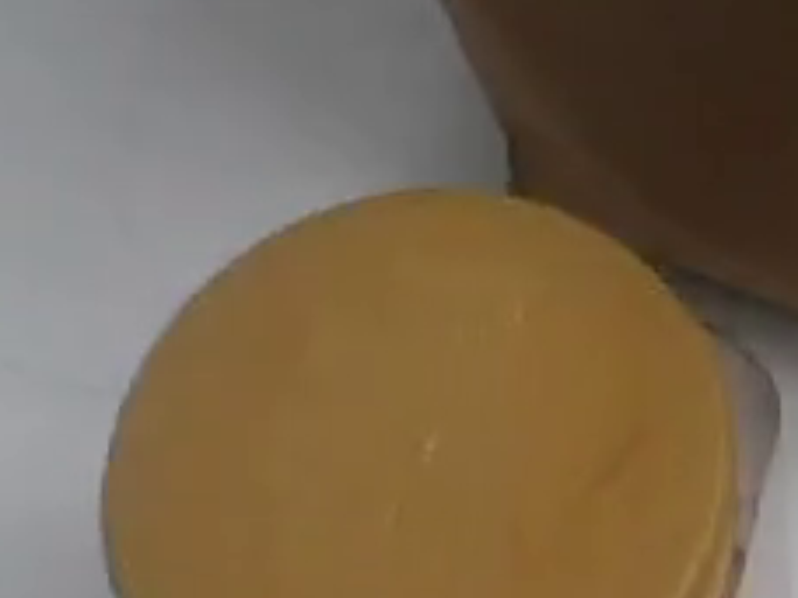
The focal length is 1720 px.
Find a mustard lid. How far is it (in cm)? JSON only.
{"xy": [421, 494], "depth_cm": 25.2}
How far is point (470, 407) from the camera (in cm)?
25.7
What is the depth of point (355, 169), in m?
0.476
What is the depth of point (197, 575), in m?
0.250
